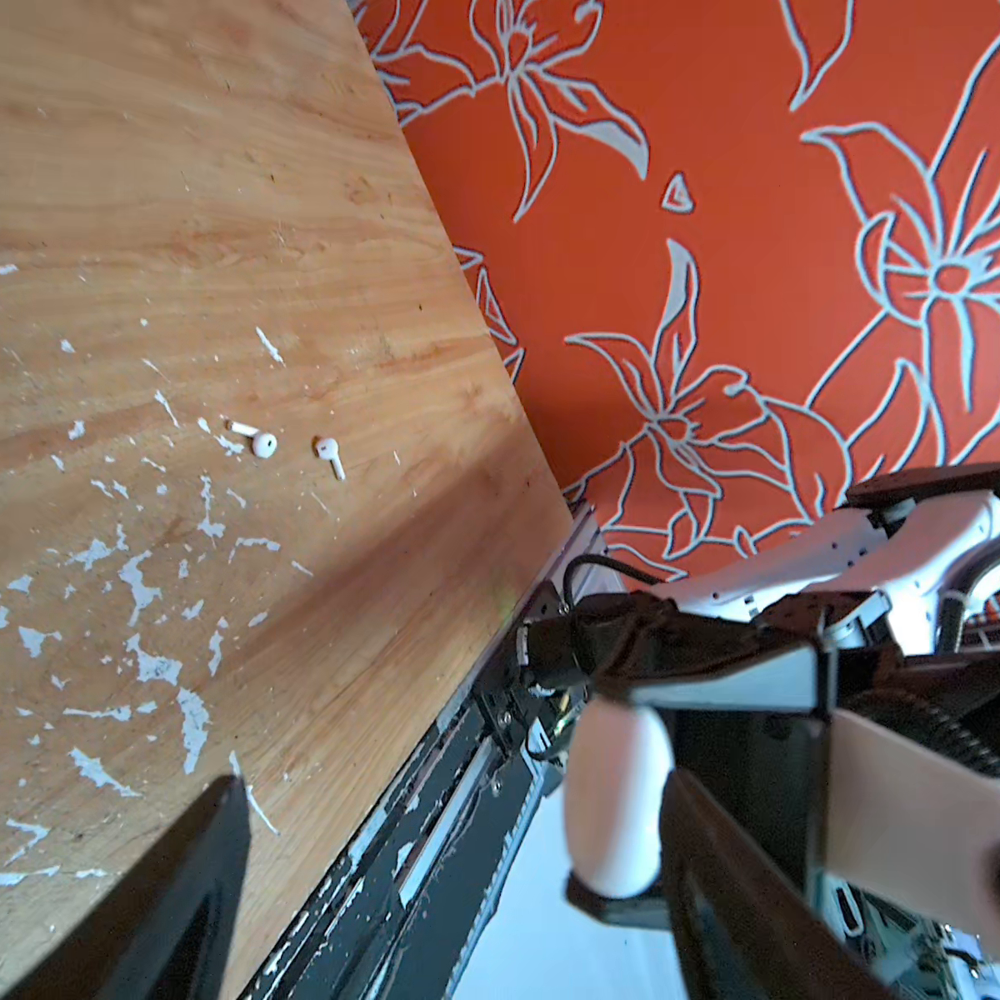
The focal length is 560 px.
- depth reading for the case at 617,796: 0.147 metres
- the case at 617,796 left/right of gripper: right
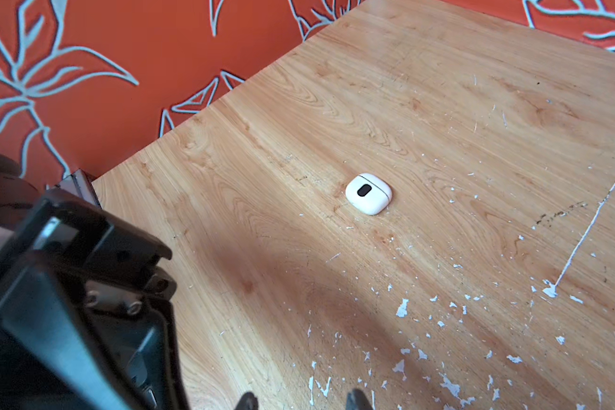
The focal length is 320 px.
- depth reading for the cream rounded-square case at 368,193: 0.385 metres
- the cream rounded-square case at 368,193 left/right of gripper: right
